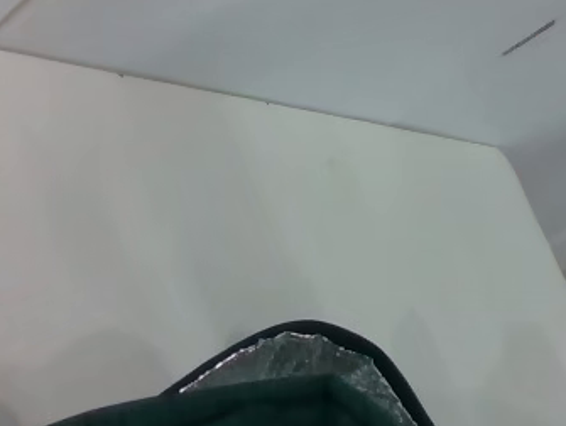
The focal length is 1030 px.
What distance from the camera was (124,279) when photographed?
49.9cm

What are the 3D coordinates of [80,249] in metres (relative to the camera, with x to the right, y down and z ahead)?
(-0.094, 0.017, 0.485)

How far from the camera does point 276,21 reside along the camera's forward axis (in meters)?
0.57

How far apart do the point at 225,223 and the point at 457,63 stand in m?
0.24

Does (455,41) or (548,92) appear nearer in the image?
(455,41)

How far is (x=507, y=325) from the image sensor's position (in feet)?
2.64

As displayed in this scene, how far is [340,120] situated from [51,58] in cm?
26.4

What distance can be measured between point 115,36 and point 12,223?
0.406 feet

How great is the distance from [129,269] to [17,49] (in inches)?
4.73

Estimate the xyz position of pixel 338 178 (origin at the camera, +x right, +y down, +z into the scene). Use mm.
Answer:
(38, -24, 704)

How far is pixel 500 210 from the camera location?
0.90m

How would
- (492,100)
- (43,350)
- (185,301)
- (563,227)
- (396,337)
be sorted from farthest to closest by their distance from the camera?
(563,227) → (492,100) → (396,337) → (185,301) → (43,350)

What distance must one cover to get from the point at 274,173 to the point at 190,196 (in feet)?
0.30

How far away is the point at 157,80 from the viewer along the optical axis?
0.59 metres

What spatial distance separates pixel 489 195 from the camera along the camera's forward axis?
35.11 inches

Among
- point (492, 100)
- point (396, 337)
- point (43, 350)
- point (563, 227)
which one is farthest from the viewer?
point (563, 227)

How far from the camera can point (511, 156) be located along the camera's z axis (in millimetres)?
997

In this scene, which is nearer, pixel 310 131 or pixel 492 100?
pixel 310 131

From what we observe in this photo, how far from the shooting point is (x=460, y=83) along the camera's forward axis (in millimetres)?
767

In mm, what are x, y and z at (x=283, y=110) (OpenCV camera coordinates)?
(0, -68, 686)

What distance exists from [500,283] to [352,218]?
19.6cm

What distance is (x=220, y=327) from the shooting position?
536mm

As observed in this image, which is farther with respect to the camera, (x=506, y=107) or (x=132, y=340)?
(x=506, y=107)
